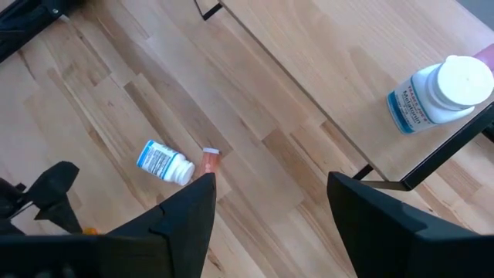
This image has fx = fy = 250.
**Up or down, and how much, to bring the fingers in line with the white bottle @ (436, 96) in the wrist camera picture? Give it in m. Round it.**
Up 0.02 meters.

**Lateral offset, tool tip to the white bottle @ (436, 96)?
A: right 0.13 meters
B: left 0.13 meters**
A

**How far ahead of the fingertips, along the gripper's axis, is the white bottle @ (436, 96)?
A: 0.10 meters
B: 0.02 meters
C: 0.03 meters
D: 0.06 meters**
A

